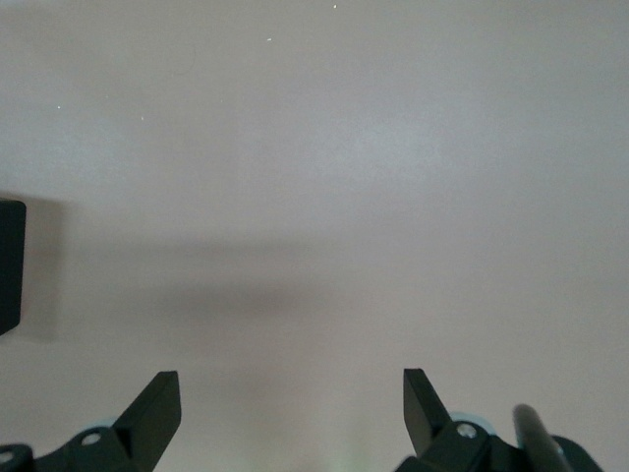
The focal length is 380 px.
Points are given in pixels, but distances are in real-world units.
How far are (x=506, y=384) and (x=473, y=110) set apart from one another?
1.558 feet

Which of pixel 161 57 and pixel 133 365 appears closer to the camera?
pixel 161 57

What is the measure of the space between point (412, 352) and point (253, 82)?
1.724 ft

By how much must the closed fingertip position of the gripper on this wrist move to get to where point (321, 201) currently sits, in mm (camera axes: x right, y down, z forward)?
(19, -120, 465)

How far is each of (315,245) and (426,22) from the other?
1.285 feet

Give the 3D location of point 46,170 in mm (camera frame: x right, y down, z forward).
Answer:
(-452, -112, 630)

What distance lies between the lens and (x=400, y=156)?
0.617m

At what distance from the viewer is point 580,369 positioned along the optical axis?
659 mm

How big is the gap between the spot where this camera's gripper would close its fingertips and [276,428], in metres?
0.598

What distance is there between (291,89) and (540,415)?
2.328 ft

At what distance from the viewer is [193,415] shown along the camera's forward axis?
68.5 centimetres

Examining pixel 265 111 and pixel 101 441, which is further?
pixel 265 111

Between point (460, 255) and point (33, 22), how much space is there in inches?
30.84

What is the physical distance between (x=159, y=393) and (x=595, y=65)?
74.6cm

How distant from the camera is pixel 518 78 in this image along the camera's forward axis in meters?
0.596

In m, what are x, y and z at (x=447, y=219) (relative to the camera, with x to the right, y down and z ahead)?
(0.216, -0.029, 0.629)

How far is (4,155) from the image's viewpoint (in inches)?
24.71

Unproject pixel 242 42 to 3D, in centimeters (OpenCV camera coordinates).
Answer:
(-11.8, -30.8, 59.7)

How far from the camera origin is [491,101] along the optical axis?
0.602m

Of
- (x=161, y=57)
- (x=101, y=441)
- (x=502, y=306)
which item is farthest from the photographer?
(x=502, y=306)

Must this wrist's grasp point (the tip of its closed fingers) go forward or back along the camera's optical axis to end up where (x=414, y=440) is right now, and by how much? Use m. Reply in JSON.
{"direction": "back", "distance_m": 0.026}

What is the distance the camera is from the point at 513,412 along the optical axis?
2.187 feet

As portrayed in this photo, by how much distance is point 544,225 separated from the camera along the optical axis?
62.7 cm

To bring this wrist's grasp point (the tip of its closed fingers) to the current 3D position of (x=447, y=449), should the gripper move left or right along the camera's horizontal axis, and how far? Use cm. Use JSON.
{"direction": "right", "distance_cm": 4.5}

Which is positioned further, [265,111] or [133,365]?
[133,365]

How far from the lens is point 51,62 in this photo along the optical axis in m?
0.606

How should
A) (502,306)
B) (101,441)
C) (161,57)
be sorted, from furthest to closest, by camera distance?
(502,306) → (161,57) → (101,441)
